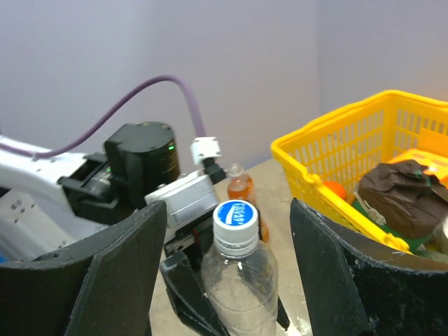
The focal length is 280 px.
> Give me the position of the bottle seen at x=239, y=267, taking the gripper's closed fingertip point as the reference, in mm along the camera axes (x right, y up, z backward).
(8, -47, -37)
